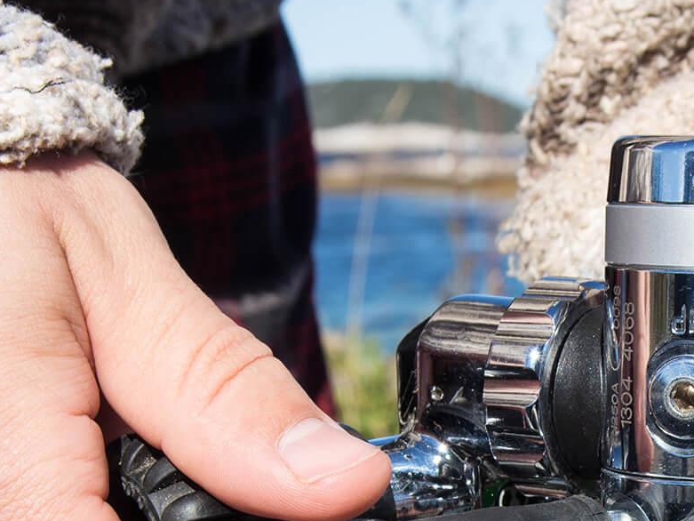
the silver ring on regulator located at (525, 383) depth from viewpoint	32.2 centimeters
